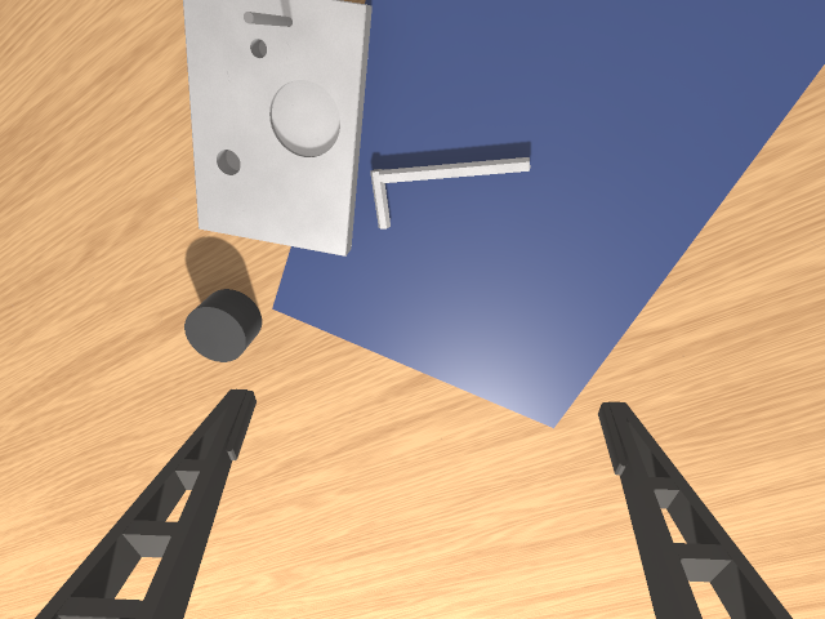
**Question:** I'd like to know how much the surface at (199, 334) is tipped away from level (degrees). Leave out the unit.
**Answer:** 0

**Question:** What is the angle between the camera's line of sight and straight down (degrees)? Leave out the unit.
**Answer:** 29

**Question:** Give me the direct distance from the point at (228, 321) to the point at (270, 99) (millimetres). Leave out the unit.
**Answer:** 134

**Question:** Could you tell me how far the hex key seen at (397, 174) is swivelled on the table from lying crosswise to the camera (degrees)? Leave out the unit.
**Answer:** 7

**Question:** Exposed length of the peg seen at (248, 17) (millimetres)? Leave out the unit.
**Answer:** 45

